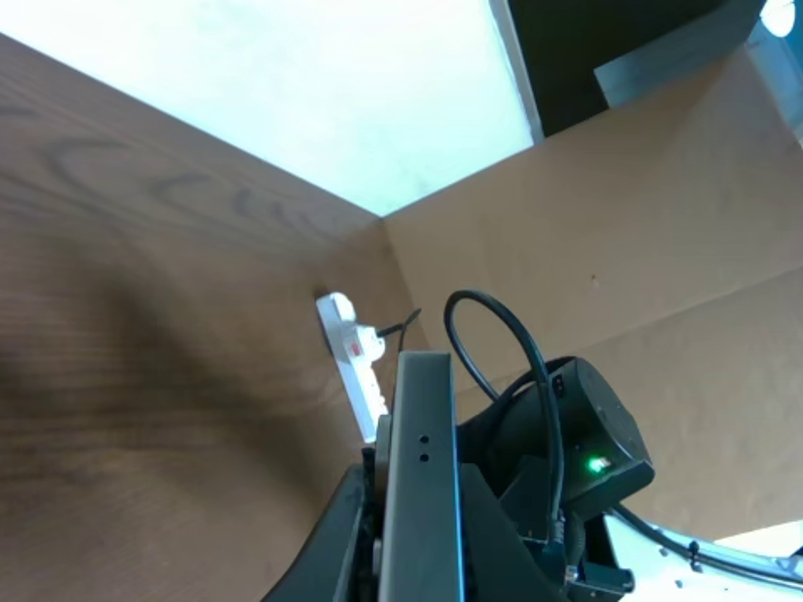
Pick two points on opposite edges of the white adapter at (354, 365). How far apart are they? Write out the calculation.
Real span ≈ 5.8 cm
Endpoints: (340, 371), (379, 357)
Span in the image = sqrt((379 - 340)^2 + (371 - 357)^2) = 41 px
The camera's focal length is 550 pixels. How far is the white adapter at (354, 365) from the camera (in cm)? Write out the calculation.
Distance from the camera = focal length * real span / span in the image = 550 * 5.8 / 41 = 77.8 cm
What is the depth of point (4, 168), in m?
0.38
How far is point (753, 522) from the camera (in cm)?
91.4
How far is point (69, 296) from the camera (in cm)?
38.9
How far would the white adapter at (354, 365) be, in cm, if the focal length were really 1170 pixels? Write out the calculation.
Distance from the camera = focal length * real span / span in the image = 1170 * 5.8 / 41 = 165.5 cm
